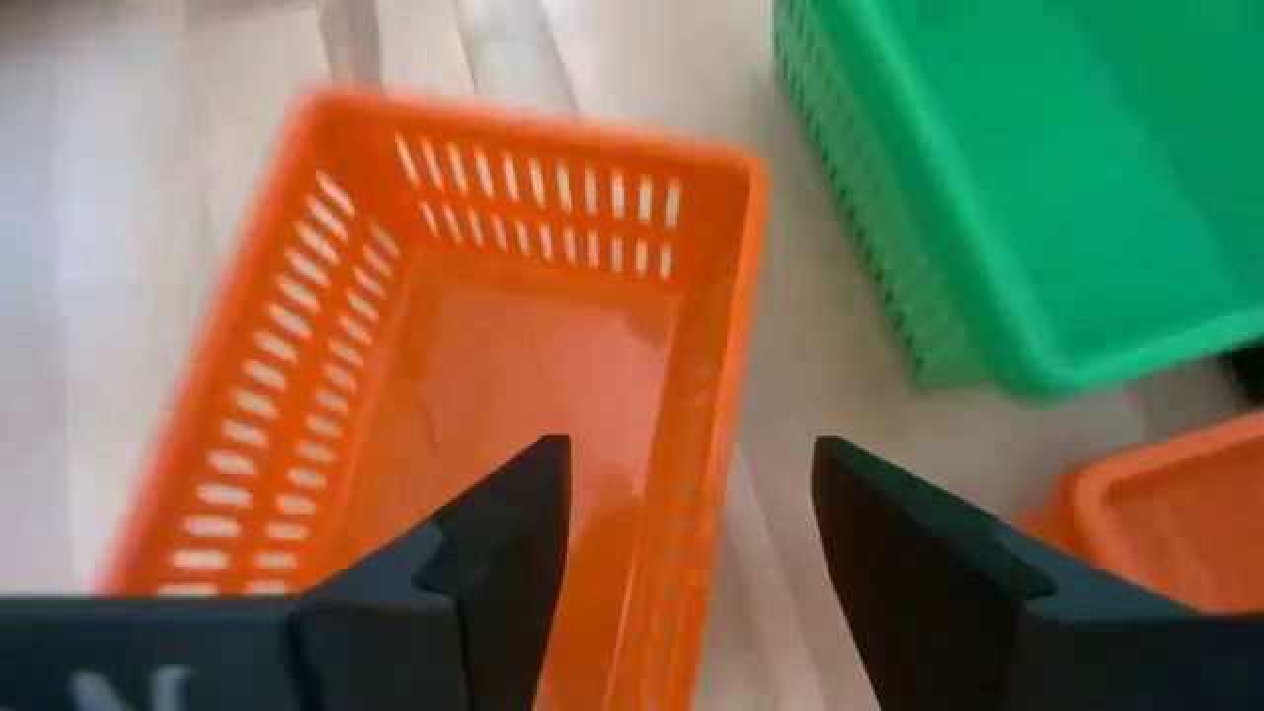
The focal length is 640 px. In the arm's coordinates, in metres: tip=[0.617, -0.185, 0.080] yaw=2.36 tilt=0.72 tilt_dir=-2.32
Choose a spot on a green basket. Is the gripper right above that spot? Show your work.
Green basket: pixel (1027, 178)
Going straight down, the gripper lands at: (681, 504)
Offset right in the image ~ 0.122 m
Offset up in the image ~ 0.113 m
Image right, in the arm's axes = (cos(yaw), sin(yaw)) = (cos(2.36), sin(2.36)) = (-0.710, 0.704)
Image up, in the arm's axes = (-sin(yaw), cos(yaw)) = (-0.704, -0.710)
Move = offset right * image right + offset up * image up = 0.122 * (-0.710, 0.704) + 0.113 * (-0.704, -0.710) = (-0.166, 0.006) m
New position = tip + move = (0.617, -0.185) + (-0.166, 0.006) = (0.451, -0.179) m
Length of the move = sqrt((-0.166)**2 + 0.006**2) = 0.166 m
Lined up (within 0.02 m)? 0.166 >= 0.02, so no
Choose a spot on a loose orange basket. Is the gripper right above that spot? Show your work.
Loose orange basket: pixel (445, 376)
Going straight down, the gripper lands at: (681, 504)
Offset right in the image ~ -0.071 m
Offset up in the image ~ 0.043 m
Image right, in the arm's axes = (cos(yaw), sin(yaw)) = (cos(2.36), sin(2.36)) = (-0.710, 0.704)
Image up, in the arm's axes = (-sin(yaw), cos(yaw)) = (-0.704, -0.710)
Move = offset right * image right + offset up * image up = -0.071 * (-0.710, 0.704) + 0.043 * (-0.704, -0.710) = (0.020, -0.081) m
New position = tip + move = (0.617, -0.185) + (0.020, -0.081) = (0.637, -0.266) m
Length of the move = sqrt(0.020**2 + (-0.081)**2) = 0.083 m
Lined up (within 0.02 m)? 0.083 >= 0.02, so no
